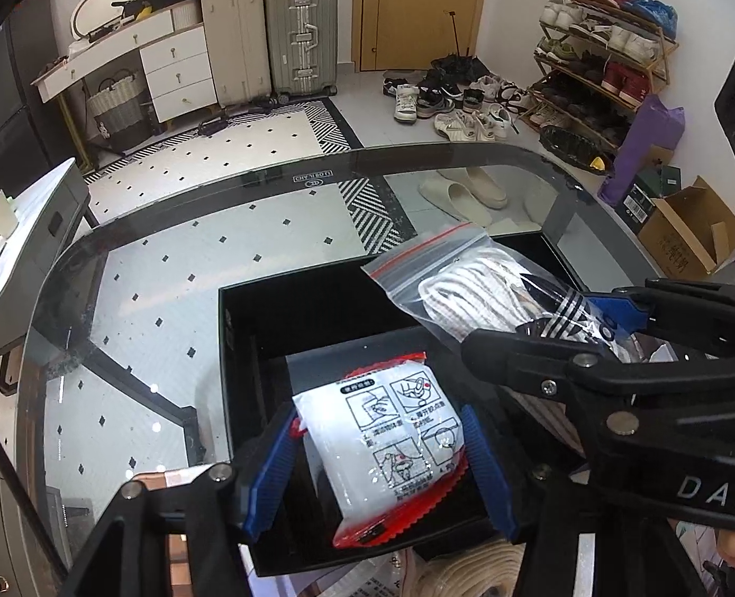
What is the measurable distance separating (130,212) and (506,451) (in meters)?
0.390

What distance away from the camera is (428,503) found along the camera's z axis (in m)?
0.083

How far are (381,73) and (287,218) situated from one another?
1.566 m

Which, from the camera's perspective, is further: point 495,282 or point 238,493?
point 495,282

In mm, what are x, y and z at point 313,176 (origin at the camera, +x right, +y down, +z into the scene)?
(-54, -122, 306)

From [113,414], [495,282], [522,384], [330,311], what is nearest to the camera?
[522,384]

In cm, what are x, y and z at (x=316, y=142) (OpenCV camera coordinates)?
(-20.2, -60.6, 114.7)

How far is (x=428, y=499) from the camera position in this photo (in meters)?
0.084

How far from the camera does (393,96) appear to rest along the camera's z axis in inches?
57.98

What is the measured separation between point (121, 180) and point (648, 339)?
1.754m

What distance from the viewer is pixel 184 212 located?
0.979 feet

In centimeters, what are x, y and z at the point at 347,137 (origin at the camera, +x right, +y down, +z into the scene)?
(-8.4, -63.8, 116.9)

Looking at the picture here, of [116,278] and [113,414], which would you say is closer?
[113,414]

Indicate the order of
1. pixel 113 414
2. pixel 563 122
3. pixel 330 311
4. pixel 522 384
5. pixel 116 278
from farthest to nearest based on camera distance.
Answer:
pixel 563 122 → pixel 116 278 → pixel 113 414 → pixel 330 311 → pixel 522 384

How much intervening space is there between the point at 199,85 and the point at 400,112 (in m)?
1.006

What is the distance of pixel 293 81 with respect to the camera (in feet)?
4.404

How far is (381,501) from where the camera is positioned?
0.077 m

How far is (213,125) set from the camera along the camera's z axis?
126.5cm

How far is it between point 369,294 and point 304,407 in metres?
0.081

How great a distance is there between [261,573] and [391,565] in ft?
0.251

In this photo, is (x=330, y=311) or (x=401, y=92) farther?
(x=401, y=92)

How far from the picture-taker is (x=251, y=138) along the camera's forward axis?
46.91 inches

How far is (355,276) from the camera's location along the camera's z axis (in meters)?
0.151
